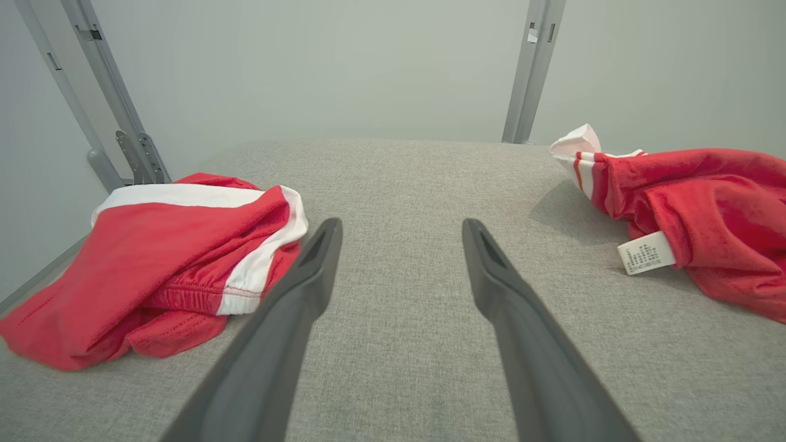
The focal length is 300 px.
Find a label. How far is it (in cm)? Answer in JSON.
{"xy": [645, 252], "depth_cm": 21.0}
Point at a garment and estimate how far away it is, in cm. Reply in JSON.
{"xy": [189, 250], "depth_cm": 18.7}
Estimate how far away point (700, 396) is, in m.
0.157
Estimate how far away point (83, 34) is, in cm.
66.5
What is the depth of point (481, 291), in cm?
8.3
